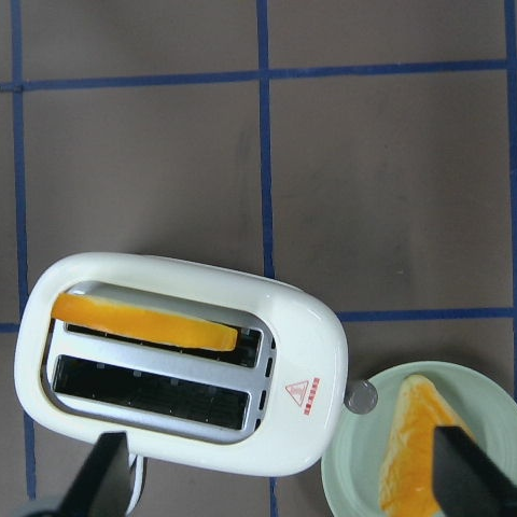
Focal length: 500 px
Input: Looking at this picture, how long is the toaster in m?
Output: 0.218 meters
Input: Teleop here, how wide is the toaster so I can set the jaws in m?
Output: 0.131 meters
